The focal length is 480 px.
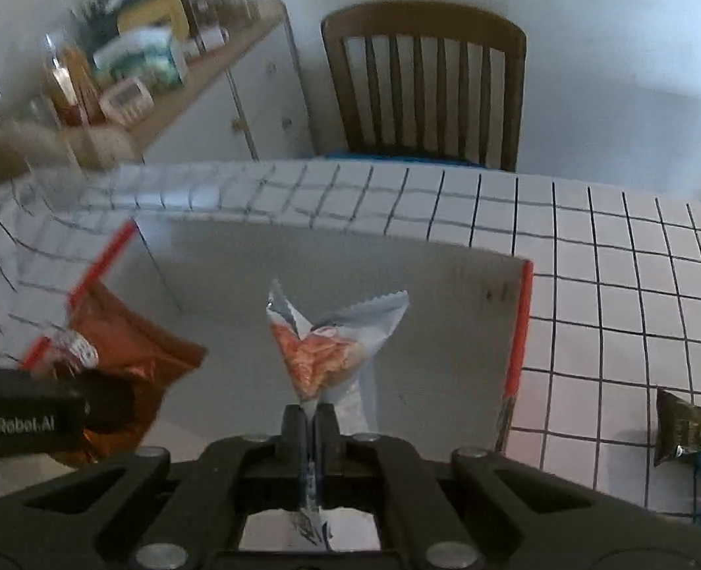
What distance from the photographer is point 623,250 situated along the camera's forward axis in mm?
386

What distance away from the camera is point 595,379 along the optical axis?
0.308m

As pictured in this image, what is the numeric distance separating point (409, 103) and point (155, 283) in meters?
0.859

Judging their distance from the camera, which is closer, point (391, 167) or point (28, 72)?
point (391, 167)

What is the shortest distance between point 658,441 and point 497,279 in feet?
0.483

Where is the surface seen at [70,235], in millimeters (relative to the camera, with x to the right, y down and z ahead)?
(-333, -62, 517)

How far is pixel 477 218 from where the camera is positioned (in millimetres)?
437

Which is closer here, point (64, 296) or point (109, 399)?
point (109, 399)

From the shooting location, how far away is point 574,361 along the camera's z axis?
0.321 meters

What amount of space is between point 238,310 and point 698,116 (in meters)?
1.112

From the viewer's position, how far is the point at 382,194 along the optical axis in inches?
18.81

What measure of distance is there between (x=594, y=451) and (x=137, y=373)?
27.0cm

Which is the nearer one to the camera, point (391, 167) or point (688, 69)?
point (391, 167)

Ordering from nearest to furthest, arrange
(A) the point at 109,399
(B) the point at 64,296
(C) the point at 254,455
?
1. (C) the point at 254,455
2. (A) the point at 109,399
3. (B) the point at 64,296

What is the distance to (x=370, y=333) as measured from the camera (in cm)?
15.3

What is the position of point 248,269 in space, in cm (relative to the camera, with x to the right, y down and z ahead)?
(-7.1, -1.1, 33.5)

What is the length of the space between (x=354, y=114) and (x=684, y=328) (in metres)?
0.942

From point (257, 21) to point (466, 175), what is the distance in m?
0.728

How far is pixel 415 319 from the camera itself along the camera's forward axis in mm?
314

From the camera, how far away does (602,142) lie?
1.017 m

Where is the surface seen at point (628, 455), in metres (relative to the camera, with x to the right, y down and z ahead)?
(0.181, 0.107, 0.266)

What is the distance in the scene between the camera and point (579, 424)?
0.288 metres

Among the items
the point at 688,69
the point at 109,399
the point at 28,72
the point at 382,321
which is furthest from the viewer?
the point at 688,69
